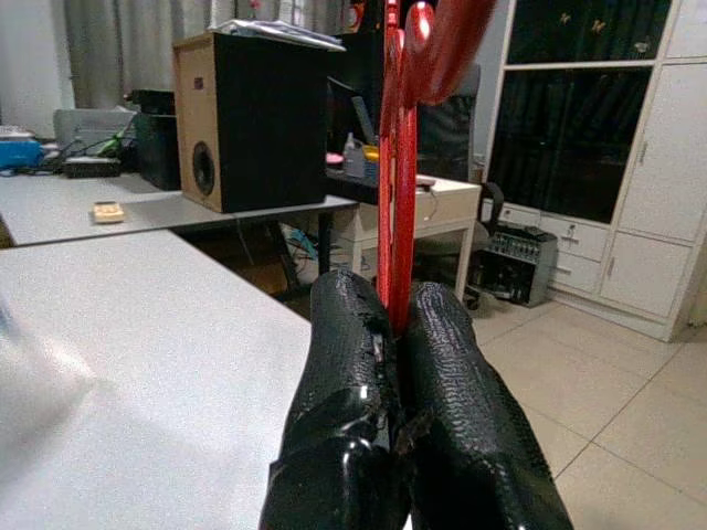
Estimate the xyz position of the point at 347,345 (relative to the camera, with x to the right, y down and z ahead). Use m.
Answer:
(-0.001, 0.012, 0.067)

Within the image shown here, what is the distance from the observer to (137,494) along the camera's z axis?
266 mm

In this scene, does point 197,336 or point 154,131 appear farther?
point 154,131

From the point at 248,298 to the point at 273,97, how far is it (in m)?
0.515

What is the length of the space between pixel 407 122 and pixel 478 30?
2.3 centimetres

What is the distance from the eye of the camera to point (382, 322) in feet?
0.237

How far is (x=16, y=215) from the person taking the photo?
834mm

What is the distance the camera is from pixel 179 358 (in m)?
0.410

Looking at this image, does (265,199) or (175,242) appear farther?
(265,199)

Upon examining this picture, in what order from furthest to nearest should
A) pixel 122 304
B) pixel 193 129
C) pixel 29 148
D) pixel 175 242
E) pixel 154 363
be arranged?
pixel 29 148
pixel 193 129
pixel 175 242
pixel 122 304
pixel 154 363

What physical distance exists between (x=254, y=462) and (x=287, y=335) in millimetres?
176

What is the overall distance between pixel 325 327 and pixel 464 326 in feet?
0.082

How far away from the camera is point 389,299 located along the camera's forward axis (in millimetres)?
83

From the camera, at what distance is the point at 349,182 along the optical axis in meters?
1.093

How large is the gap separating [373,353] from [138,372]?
37.9cm

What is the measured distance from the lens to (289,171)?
96.4 centimetres

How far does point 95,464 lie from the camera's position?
28.6cm

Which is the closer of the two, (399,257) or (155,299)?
(399,257)

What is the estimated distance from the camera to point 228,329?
1.535 feet

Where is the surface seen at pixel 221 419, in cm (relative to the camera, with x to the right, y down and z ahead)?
(-9.9, 11.7, 33.5)

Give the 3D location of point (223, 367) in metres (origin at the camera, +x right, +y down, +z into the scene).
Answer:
(-0.116, 0.094, 0.401)

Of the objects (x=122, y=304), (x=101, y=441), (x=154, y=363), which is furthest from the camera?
(x=122, y=304)
